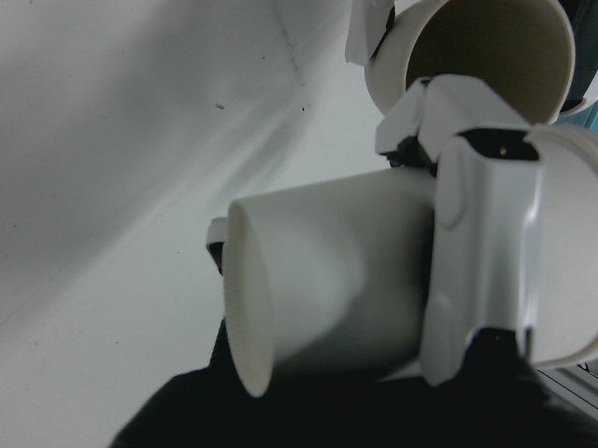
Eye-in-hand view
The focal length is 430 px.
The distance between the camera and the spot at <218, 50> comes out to 0.30 meters.
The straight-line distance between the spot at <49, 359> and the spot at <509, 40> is 0.37 meters.
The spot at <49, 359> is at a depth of 0.33 meters.
